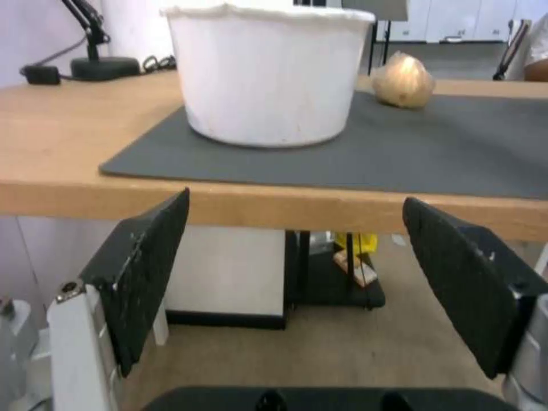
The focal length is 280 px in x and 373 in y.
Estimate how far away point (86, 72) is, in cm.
62.4
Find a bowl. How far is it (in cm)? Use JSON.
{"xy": [266, 75], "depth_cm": 25.3}
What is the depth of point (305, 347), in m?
1.073
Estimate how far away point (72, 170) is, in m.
0.258
